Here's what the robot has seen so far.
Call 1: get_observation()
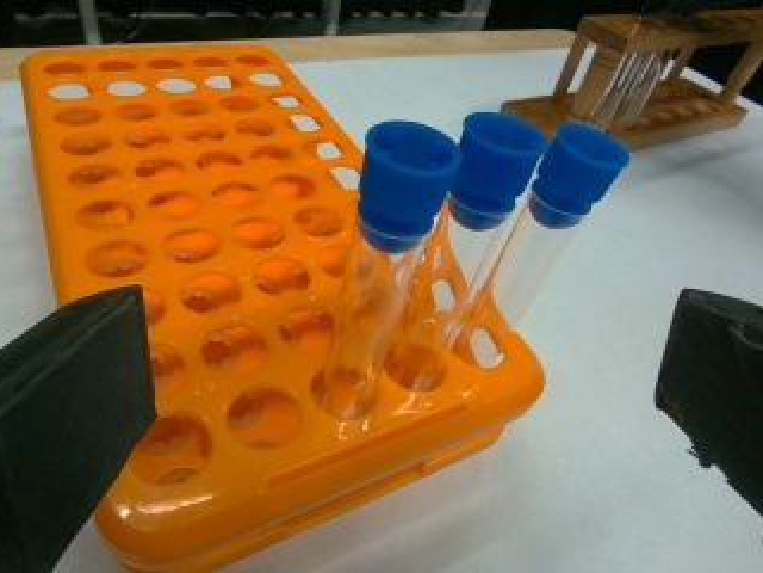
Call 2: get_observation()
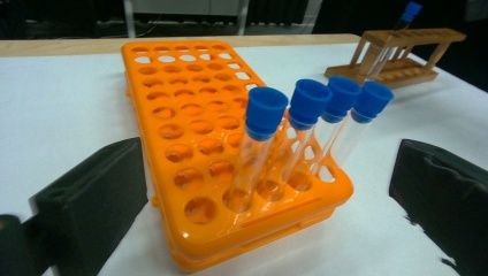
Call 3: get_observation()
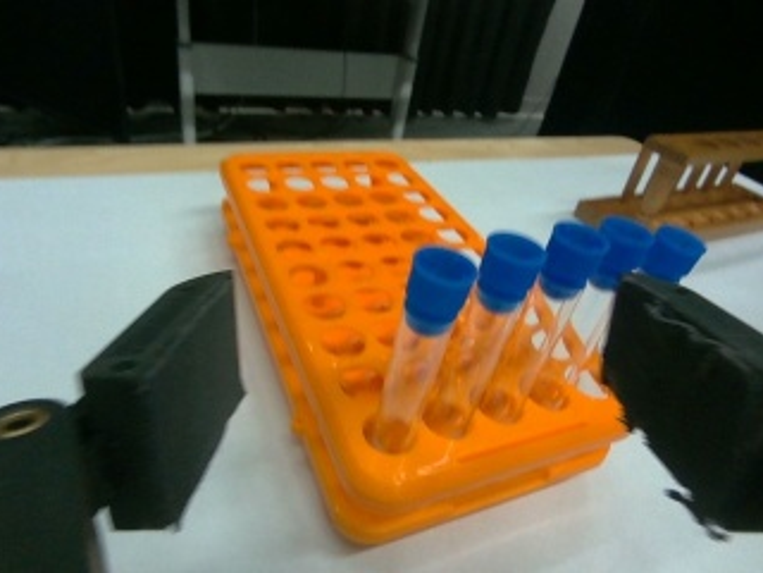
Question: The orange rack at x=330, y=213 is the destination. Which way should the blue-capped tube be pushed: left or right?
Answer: Left

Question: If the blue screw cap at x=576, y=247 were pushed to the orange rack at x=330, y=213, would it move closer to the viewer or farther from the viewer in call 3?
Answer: Farther

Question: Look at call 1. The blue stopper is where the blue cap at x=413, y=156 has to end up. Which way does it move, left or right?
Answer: Right

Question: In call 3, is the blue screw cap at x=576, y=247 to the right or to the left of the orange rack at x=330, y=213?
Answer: Right

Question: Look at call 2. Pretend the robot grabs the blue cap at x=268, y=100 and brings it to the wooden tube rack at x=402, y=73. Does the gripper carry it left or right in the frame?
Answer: Right

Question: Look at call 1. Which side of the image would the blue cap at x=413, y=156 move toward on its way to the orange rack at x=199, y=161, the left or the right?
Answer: Left

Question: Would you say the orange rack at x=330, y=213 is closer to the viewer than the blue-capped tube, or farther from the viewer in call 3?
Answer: Farther

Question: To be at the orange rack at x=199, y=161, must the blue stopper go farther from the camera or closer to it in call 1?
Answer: Farther

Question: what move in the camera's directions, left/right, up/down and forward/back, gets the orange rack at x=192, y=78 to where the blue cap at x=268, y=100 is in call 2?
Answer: Right by 60 mm, down by 42 mm, back by 137 mm

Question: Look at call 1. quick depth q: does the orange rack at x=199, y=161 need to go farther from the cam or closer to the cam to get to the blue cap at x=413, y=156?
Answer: Closer

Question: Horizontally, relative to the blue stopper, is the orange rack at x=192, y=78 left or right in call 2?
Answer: Left

